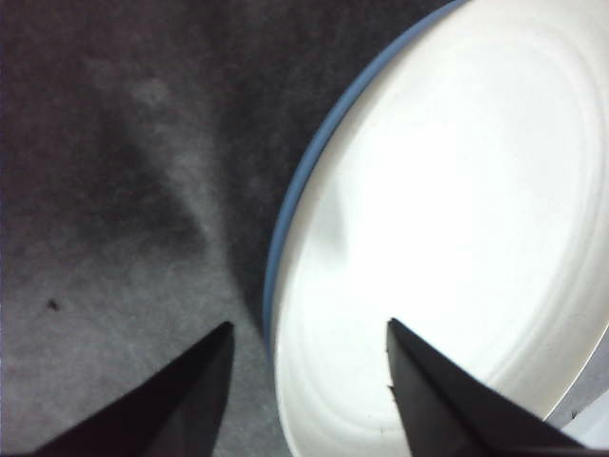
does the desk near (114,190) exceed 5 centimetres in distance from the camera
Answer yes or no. yes
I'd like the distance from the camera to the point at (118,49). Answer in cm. The camera is 11.7 centimetres from the point at (118,49).
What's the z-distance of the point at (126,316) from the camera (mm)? The camera is 141 millimetres from the point at (126,316).
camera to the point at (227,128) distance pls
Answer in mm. 135 millimetres.
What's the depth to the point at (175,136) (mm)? Looks like 130 millimetres.
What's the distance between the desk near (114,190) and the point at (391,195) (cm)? Just about 9.2 centimetres.
